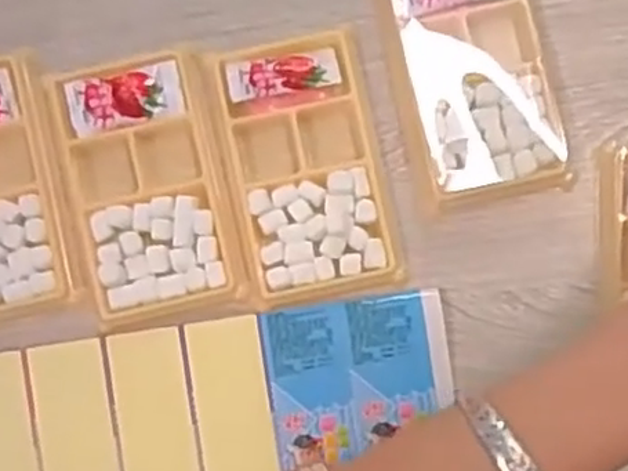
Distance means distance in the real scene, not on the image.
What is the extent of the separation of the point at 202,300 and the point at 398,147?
0.129 m

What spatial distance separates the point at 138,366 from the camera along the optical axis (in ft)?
1.398

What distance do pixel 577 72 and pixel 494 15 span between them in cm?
5.3

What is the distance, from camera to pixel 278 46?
451 millimetres

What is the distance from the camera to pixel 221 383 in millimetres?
422

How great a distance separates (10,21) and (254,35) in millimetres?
129

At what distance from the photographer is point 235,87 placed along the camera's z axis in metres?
0.441

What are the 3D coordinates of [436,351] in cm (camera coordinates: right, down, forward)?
(6.2, 5.9, 41.9)

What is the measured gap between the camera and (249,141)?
44.4 cm

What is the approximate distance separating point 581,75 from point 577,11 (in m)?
0.034

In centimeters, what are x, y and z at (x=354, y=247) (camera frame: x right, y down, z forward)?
(2.1, 0.7, 42.8)

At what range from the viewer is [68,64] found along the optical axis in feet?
1.497

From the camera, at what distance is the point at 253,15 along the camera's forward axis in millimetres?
458

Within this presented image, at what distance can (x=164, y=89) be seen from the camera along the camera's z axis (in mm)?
446

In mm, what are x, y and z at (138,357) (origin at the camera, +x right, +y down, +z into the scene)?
(-89, 62, 427)

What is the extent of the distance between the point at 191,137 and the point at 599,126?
0.211 meters

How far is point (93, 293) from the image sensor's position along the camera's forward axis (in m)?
0.429

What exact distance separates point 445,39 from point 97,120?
7.20 inches
